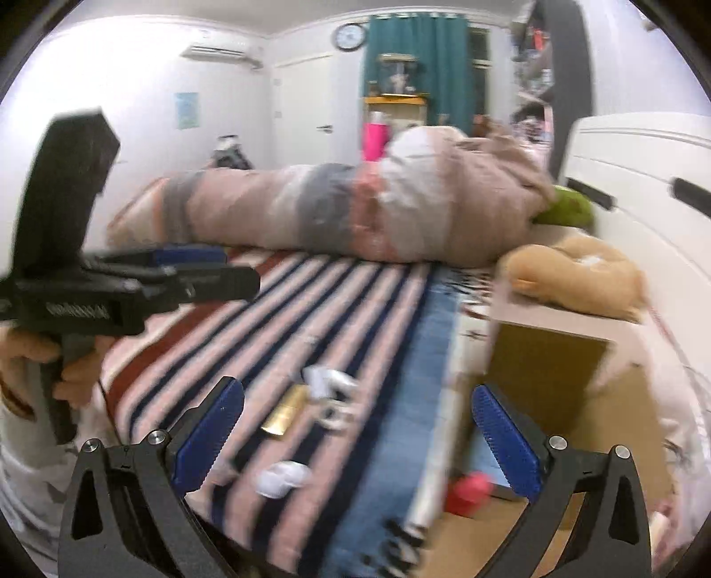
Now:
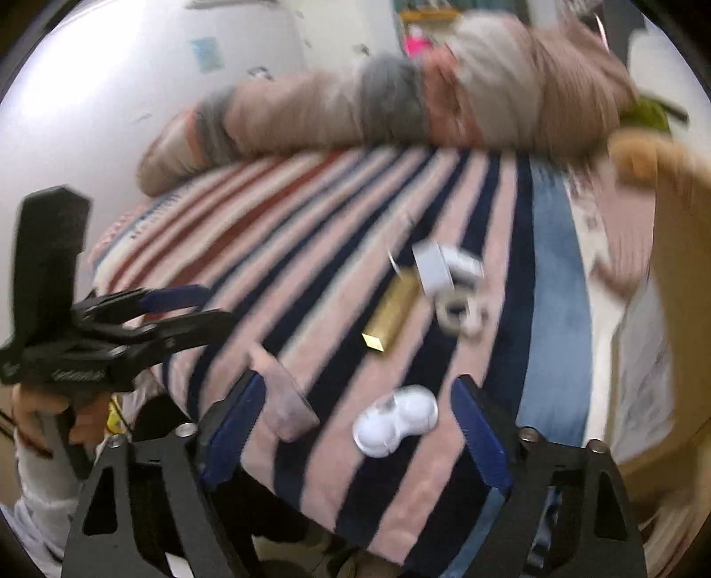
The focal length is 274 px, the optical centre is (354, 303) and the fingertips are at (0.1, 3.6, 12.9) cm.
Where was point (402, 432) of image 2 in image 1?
[288, 485]
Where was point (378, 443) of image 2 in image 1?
[274, 491]
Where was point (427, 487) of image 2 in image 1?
[303, 521]
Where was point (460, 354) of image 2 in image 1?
[329, 443]
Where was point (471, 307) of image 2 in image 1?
[340, 413]
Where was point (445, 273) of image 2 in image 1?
[326, 388]
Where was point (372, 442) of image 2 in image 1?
[269, 490]
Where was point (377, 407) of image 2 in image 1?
[272, 470]
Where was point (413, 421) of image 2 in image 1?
[293, 480]
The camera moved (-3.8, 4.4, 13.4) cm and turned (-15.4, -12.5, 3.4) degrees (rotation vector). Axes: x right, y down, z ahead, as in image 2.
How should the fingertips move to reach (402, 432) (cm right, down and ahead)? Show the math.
In image 1: (288, 485)
Lens distortion: too large to triangulate
Depth by eye ≈ 16.7 cm
Right of the camera ≈ 3.2 cm
Down from the camera ≈ 8.6 cm
Offset = (right, down, depth) - fingertips = (3.2, 8.6, 16.7) - (0.1, 3.6, 12.9) = (3.1, 5.0, 3.8) cm
Would the fingertips close on that exact spot? no
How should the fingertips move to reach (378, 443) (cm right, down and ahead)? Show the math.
In image 1: (274, 491)
Lens distortion: too large to triangulate
Depth by eye ≈ 16.1 cm
Right of the camera ≈ 1.6 cm
Down from the camera ≈ 9.1 cm
Offset = (right, down, depth) - fingertips = (1.6, 9.1, 16.1) - (0.1, 3.6, 12.9) = (1.5, 5.5, 3.2) cm
Would the fingertips close on that exact spot? no
